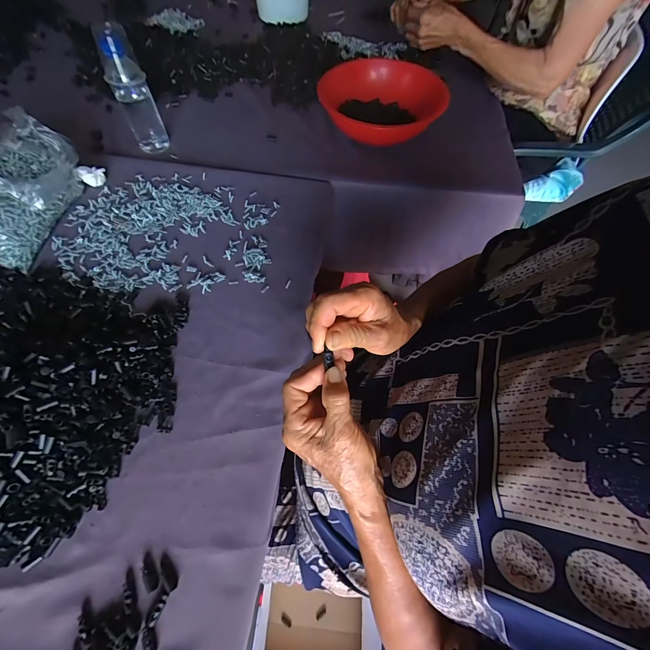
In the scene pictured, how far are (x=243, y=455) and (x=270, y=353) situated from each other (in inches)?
5.06

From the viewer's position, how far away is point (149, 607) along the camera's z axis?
291mm

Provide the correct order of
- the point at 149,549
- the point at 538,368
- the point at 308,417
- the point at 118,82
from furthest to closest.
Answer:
the point at 118,82
the point at 149,549
the point at 308,417
the point at 538,368

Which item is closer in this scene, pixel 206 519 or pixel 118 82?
pixel 206 519

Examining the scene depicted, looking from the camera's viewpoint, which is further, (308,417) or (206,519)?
(206,519)

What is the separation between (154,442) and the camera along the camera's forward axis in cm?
35.8

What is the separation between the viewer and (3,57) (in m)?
0.754

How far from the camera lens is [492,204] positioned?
0.594 m

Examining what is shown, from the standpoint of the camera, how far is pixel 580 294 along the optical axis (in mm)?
216

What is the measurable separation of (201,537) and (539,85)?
0.951 m

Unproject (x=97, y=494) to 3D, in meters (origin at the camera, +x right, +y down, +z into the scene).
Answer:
(-0.242, 0.181, 0.330)

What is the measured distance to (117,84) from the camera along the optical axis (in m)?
0.514

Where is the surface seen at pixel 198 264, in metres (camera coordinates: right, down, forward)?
(-0.196, -0.094, 0.478)

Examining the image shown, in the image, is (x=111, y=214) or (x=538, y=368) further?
(x=111, y=214)

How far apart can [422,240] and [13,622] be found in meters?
0.793

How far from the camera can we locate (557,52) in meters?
0.567

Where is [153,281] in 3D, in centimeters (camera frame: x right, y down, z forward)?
(-25.6, -6.5, 46.0)

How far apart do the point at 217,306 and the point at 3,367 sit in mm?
240

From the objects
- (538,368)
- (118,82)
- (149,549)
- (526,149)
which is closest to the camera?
(538,368)

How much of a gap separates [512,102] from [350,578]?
937 millimetres

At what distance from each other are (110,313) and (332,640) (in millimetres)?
817

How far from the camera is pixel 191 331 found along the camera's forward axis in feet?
1.399

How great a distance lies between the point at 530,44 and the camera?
608 mm
